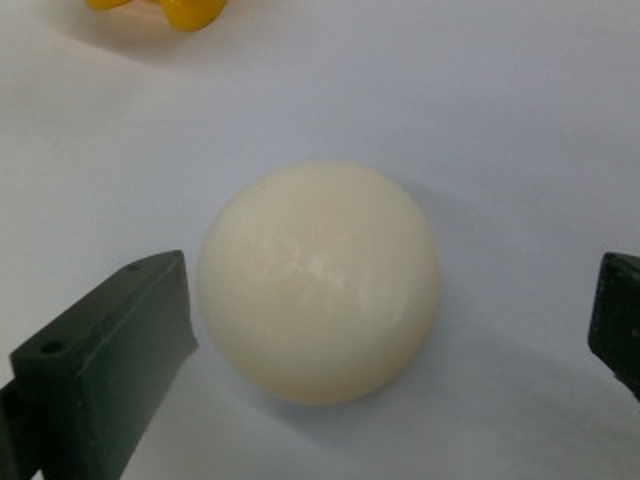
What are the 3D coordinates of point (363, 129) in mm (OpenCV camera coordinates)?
(18, -45, 174)

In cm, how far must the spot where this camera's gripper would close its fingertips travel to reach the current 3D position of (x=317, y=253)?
1.7

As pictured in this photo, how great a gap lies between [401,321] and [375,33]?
5.82 inches

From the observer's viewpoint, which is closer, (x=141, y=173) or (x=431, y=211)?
(x=431, y=211)

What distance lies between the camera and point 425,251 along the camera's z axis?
4.40 inches

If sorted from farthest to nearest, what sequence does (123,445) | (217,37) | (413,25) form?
(217,37)
(413,25)
(123,445)

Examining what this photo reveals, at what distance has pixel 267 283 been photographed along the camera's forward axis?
111mm

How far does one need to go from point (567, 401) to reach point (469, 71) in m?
0.131

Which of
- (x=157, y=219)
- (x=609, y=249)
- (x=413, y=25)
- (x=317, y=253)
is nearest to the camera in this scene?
(x=317, y=253)

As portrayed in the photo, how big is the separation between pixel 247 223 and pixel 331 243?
0.080ft

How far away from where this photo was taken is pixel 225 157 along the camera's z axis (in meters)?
0.182

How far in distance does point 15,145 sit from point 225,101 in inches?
3.97

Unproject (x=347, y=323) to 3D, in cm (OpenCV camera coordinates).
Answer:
(0.7, 2.0, 10.4)

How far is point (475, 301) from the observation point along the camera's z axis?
0.443 ft

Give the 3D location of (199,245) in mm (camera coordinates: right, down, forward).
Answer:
(-45, 2, 165)

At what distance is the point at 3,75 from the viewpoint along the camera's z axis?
0.236m

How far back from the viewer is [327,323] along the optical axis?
0.104 m

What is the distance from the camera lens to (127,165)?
0.623 ft

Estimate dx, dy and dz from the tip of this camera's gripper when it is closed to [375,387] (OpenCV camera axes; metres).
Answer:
(-0.002, 0.032, 0.000)

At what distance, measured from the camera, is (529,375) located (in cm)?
12.3

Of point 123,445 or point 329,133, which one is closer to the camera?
point 123,445

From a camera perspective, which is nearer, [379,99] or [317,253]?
[317,253]

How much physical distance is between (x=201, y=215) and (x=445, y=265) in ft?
0.306

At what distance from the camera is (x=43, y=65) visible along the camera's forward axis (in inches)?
9.17

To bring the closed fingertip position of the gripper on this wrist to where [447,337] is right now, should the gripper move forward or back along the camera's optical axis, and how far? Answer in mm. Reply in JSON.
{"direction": "forward", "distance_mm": 21}

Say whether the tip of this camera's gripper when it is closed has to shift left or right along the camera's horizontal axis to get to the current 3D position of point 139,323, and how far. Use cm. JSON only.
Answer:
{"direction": "left", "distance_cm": 4.7}

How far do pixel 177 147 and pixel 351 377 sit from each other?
0.427 ft
